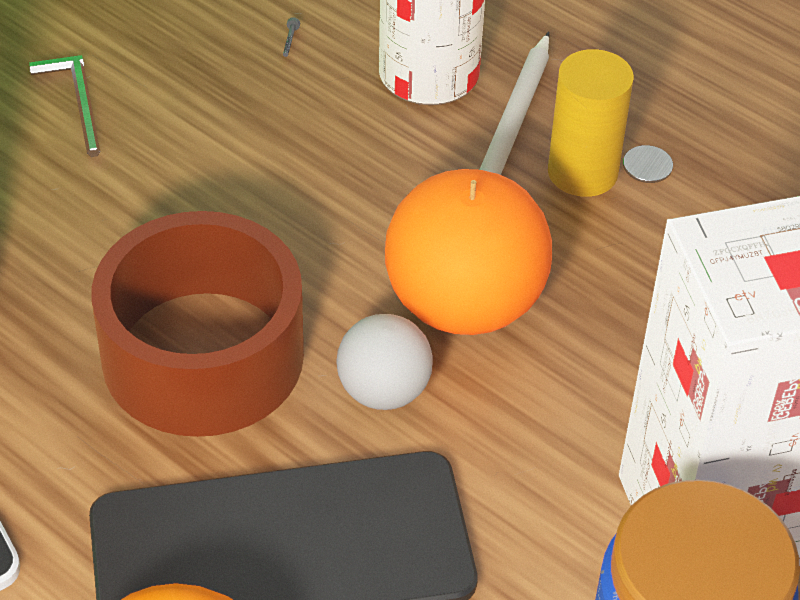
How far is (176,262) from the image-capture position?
86.8cm

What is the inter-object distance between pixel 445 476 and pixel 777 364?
7.33 inches

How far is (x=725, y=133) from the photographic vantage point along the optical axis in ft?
3.175

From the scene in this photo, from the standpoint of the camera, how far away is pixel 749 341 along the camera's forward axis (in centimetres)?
66.2

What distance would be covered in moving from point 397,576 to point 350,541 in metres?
0.026

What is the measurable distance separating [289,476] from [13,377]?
5.55 inches

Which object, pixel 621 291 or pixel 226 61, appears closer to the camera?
pixel 621 291

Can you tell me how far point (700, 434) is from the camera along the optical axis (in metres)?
0.707

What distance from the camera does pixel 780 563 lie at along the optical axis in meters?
0.656

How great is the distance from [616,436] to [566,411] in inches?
1.01

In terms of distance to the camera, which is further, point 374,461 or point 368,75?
point 368,75

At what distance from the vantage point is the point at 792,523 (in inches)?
30.20

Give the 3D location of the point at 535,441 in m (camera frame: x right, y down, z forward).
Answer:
(0.060, 0.063, 0.836)

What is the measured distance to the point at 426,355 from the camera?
2.711ft

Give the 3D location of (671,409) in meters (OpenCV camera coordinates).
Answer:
(0.106, 0.043, 0.735)

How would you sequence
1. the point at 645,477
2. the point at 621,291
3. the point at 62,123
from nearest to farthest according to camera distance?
the point at 645,477 < the point at 621,291 < the point at 62,123

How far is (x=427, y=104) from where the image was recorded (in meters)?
0.971

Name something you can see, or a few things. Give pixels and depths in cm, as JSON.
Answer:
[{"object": "pen", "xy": [516, 108], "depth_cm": 96.1}, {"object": "bolt", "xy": [292, 27], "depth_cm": 100.6}]
